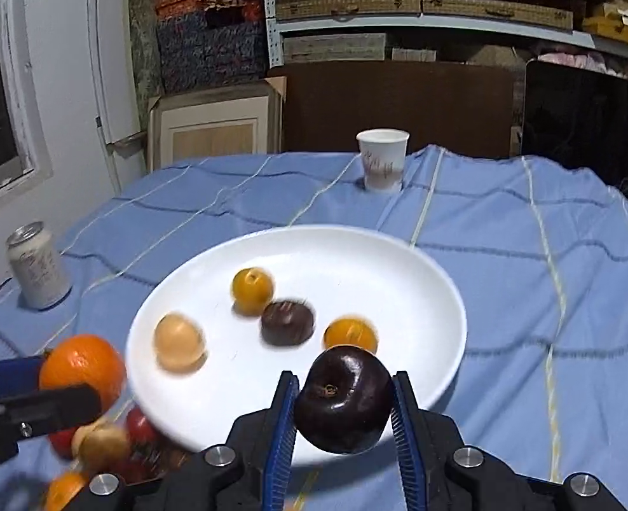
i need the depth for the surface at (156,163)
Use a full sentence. Measured from the camera, the surface at (156,163) is 161.6 cm away.
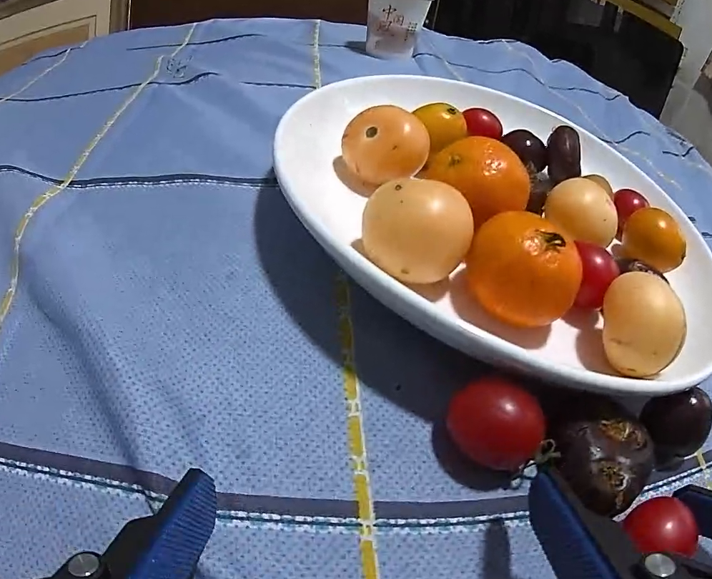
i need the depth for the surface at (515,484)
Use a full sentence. Measured from the camera, the surface at (515,484) is 12.8 cm away.
